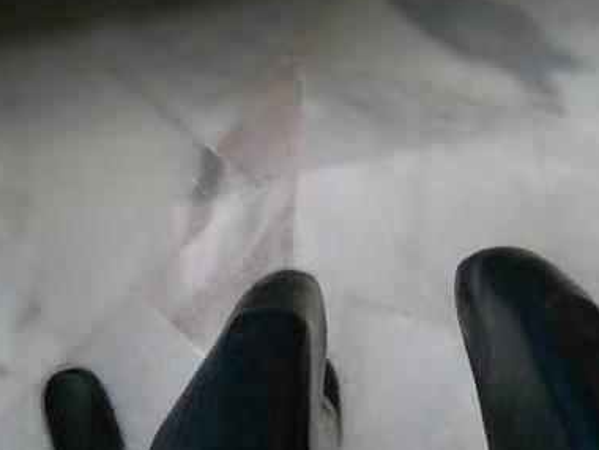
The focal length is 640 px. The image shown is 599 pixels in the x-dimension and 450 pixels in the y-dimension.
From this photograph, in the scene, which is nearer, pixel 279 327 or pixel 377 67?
pixel 279 327

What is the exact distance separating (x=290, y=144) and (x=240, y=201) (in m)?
0.079

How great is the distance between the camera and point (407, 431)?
0.615 metres

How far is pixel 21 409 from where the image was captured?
65.8 centimetres

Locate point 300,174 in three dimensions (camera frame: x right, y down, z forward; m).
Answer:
(0.000, -0.052, 0.658)

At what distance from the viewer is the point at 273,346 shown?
6.8 centimetres

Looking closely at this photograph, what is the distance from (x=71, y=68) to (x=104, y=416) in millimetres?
411

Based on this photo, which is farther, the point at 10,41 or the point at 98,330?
the point at 10,41

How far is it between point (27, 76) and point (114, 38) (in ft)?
0.394

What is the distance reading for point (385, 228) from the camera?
0.640 metres

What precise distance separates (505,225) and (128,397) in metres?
0.419

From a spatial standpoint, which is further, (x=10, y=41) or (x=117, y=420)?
(x=10, y=41)

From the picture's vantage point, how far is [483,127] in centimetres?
64.7

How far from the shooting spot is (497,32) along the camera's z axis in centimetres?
66.7

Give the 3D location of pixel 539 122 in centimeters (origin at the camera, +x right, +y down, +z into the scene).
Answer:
(24.1, -10.3, 64.3)

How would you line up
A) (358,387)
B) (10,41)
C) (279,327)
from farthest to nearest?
(10,41) → (358,387) → (279,327)

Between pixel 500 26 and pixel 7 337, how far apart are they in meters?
0.613

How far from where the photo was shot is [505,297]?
0.079 m

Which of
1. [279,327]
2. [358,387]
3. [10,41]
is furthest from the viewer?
[10,41]

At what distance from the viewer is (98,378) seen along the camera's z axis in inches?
25.72

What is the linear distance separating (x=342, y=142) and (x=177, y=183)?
0.591 ft

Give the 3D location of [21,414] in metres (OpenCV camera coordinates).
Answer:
(-0.293, 0.199, 0.657)

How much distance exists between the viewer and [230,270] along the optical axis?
658 millimetres
